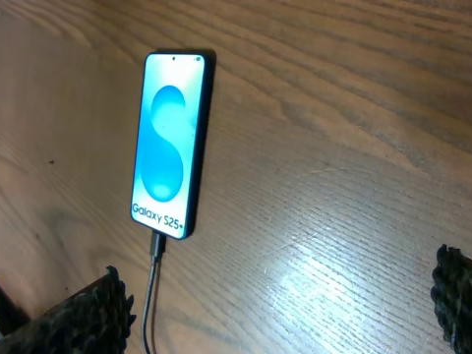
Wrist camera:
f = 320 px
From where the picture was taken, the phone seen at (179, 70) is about 26.2 centimeters away.
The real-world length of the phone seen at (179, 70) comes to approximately 15.5 centimeters.
